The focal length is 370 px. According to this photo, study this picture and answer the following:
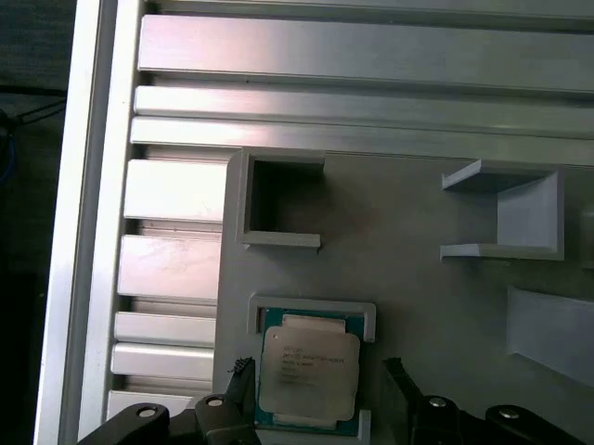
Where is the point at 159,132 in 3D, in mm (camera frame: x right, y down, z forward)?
(-72, -50, 195)

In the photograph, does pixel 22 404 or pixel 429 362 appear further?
pixel 22 404

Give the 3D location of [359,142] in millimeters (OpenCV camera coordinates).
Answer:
(33, -43, 191)

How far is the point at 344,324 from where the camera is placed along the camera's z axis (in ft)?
0.543

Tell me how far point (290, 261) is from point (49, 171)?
3.775 feet

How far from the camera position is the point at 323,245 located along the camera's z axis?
181 mm

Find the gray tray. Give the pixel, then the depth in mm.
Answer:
(418, 298), 179 mm

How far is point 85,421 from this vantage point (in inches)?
7.29

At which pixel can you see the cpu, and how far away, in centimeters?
(308, 376), 16.2 centimeters

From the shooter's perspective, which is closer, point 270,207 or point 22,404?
point 270,207

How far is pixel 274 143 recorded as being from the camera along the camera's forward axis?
0.192 meters

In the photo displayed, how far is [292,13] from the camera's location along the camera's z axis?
19.8cm

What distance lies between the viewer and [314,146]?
0.191 metres

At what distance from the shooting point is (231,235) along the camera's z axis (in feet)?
0.601

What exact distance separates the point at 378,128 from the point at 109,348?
0.179m

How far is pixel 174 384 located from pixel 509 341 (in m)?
0.167

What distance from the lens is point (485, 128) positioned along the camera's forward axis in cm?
19.0

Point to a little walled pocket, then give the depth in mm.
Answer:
(315, 307), 167 mm

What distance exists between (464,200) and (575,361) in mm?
81
